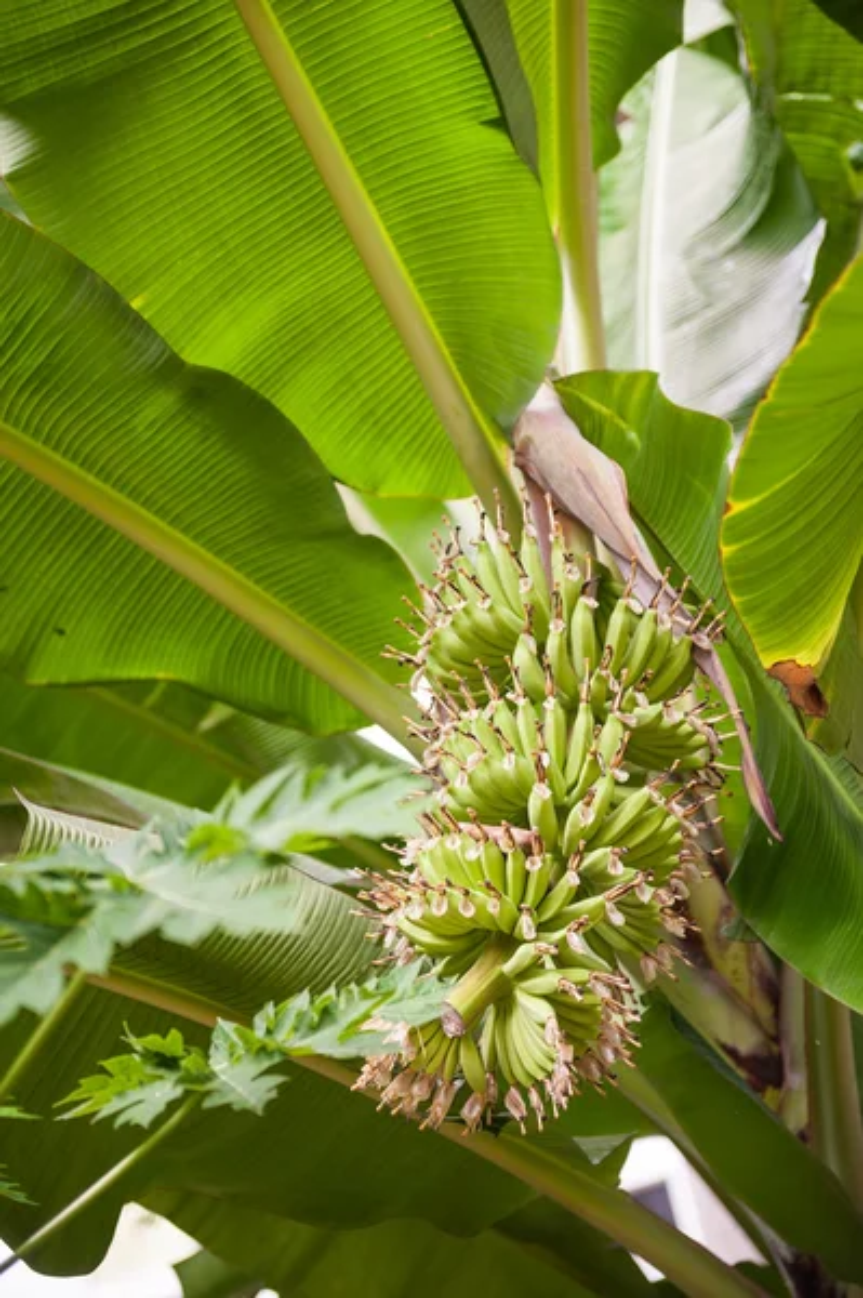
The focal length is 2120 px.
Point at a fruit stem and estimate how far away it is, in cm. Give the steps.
Position in the image: (479, 987)
Opposite edges: (448, 1035), (511, 939)
Apparent span = sqrt((511 - 448)^2 + (1035 - 939)^2) = 115 px
True span ≈ 10.3 cm
Distance from the camera = focal length * true span / apparent span = 2120 * 10.3 / 115 = 189.9 cm
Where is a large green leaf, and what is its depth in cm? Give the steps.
Position in the image: (704, 234)
Opposite edges: (699, 48), (712, 412)
Apparent span = sqrt((712 - 699)^2 + (412 - 48)^2) = 364 px
True span ≈ 54.6 cm
Distance from the camera = focal length * true span / apparent span = 2120 * 54.6 / 364 = 318.0 cm
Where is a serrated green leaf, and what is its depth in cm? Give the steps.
Position in the image: (258, 1048)
Opposite edges: (72, 1113), (440, 991)
Apparent span = sqrt((440 - 72)^2 + (1113 - 991)^2) = 388 px
True span ≈ 27.5 cm
Distance from the camera = focal length * true span / apparent span = 2120 * 27.5 / 388 = 150.3 cm
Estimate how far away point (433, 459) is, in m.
2.797
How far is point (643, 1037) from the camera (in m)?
2.476
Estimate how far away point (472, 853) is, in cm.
195.6
